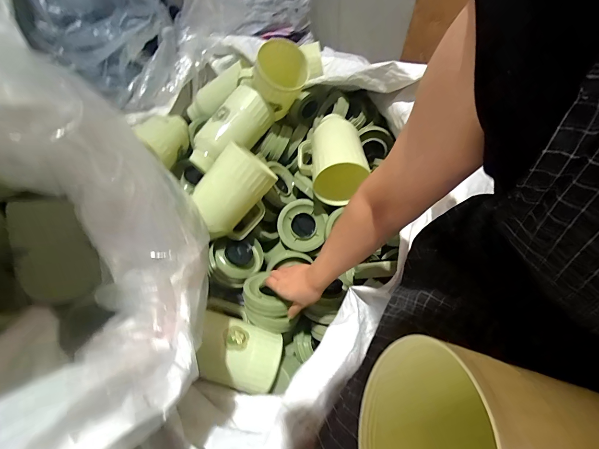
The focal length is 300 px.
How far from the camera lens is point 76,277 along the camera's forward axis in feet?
1.43

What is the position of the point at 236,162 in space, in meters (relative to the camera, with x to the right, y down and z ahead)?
(-0.137, -0.135, 0.665)

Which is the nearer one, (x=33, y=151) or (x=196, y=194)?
(x=33, y=151)

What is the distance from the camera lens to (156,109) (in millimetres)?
1018

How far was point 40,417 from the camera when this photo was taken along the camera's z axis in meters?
0.27

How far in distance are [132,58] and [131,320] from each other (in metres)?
0.94

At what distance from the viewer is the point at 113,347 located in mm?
395

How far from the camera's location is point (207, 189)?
667 mm

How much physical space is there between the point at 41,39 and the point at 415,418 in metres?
1.22

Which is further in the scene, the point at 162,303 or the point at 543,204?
the point at 162,303

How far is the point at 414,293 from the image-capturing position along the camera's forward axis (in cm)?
39.5

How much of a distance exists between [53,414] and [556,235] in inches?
17.56

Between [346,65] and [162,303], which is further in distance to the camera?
[346,65]

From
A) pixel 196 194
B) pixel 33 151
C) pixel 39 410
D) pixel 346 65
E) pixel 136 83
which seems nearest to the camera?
pixel 39 410

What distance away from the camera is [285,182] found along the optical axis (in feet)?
2.88

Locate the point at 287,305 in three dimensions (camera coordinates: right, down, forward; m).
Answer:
(-0.025, 0.179, 0.667)

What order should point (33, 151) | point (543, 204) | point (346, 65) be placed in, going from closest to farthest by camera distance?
point (543, 204) → point (33, 151) → point (346, 65)

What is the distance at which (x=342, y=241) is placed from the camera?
1.604 ft

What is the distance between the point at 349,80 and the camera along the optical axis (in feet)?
2.74

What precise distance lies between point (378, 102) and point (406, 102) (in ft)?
0.75

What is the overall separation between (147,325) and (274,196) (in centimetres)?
45.1

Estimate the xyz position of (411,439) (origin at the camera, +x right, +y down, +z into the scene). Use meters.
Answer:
(0.100, 0.193, 0.271)

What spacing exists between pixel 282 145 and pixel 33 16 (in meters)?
0.77
